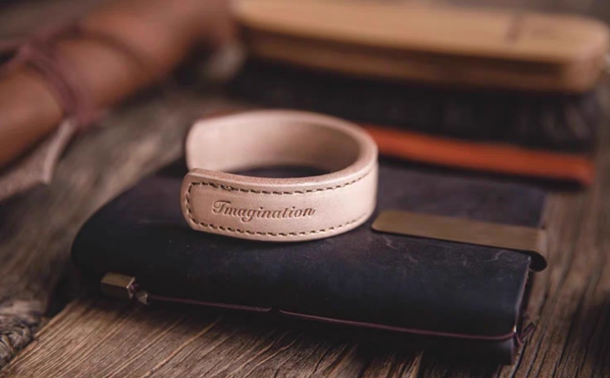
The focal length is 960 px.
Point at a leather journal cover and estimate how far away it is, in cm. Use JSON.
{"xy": [333, 264], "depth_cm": 31.5}
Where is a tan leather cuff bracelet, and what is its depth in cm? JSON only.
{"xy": [278, 195], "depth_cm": 31.8}
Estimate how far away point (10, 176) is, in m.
0.39
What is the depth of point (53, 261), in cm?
36.6
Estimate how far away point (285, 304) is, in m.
0.31
